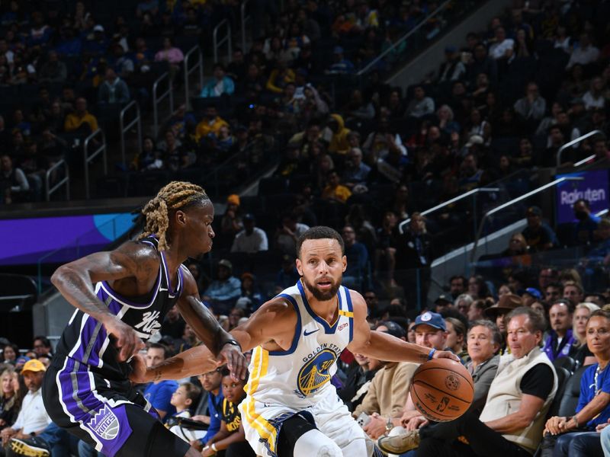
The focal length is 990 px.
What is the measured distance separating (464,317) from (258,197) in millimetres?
6728

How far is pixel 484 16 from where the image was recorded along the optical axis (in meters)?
19.7

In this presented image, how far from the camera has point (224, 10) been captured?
70.4 feet

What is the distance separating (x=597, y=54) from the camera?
16.3 metres

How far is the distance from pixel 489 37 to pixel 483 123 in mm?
3497

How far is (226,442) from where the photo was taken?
324 inches

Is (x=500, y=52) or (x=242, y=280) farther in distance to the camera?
(x=500, y=52)

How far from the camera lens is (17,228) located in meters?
17.2

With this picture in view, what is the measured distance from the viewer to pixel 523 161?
577 inches

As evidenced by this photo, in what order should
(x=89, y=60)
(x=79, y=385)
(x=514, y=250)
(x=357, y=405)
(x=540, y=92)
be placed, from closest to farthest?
(x=79, y=385) → (x=357, y=405) → (x=514, y=250) → (x=540, y=92) → (x=89, y=60)

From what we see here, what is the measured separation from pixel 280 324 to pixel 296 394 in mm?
458

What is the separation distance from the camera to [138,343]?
14.1ft

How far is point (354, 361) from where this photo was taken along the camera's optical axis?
9617 mm

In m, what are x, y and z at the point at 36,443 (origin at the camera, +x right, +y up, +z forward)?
(-2.71, -2.17, 9.93)

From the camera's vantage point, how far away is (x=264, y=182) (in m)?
16.2

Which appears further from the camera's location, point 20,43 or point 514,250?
point 20,43

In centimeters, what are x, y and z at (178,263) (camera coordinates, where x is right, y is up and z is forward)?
(-65, -18, 510)

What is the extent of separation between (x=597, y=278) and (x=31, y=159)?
1126 centimetres

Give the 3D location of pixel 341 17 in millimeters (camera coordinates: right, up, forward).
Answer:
(737, 4304, 20047)

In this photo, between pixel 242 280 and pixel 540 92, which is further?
pixel 540 92

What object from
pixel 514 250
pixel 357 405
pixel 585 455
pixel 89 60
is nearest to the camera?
pixel 585 455

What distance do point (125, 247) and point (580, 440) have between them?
3.63 metres

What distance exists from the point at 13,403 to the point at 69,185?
793 cm
